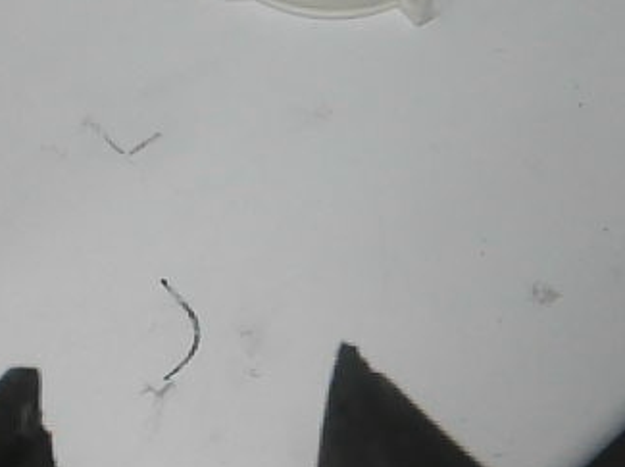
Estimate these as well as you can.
Measured from the camera, the surface at (162, 102) is 16.2 inches away.
The camera sees the surface at (435, 248) at a depth of 15.3 inches.
Measured from the camera, the surface at (506, 131) is 16.5 inches away.
The distance between the camera and the surface at (312, 296) comes out to 14.8 inches.
